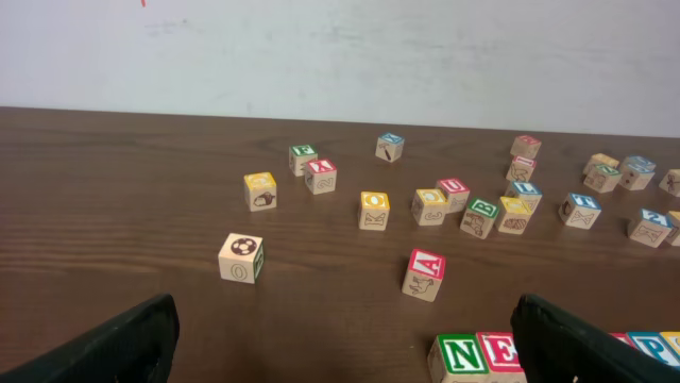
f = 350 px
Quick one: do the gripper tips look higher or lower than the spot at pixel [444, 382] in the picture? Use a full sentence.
The gripper tips are higher in the picture.

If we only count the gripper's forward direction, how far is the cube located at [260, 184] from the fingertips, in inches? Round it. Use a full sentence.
Only counting the approach direction, the cube located at [260, 184] is forward of the fingertip plane by 11 in.

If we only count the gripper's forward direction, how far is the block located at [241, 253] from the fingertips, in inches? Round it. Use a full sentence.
Only counting the approach direction, the block located at [241, 253] is forward of the fingertip plane by 6 in.

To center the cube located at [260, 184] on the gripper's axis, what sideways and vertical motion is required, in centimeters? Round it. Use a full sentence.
To center the cube located at [260, 184] on the tool axis, the gripper moves 9 cm to the left and 8 cm down.

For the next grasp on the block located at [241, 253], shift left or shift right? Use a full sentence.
Aligning the TCP with the block located at [241, 253] requires a shift to the left.

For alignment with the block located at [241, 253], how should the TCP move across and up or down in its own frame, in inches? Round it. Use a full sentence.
To center the block located at [241, 253] on the tool axis, the gripper moves 3 in to the left and 4 in down.

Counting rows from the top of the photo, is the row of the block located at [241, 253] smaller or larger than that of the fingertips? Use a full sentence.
The row number is smaller for the block located at [241, 253].

